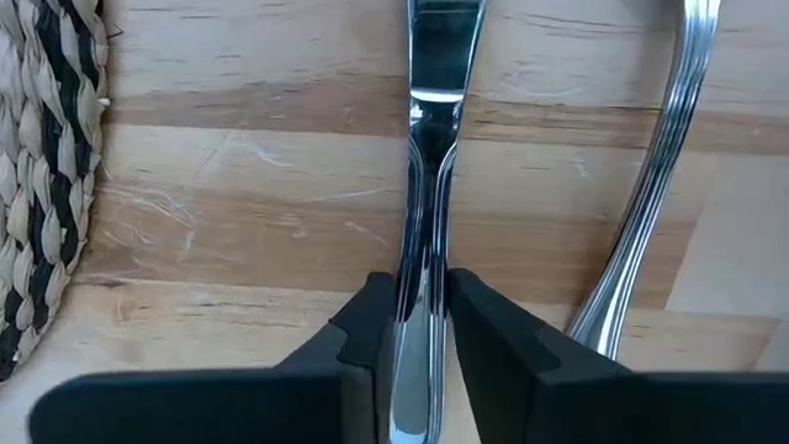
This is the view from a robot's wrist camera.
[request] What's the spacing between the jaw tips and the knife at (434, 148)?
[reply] Approximately 39 mm.
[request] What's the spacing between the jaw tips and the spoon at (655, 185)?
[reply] Approximately 62 mm.
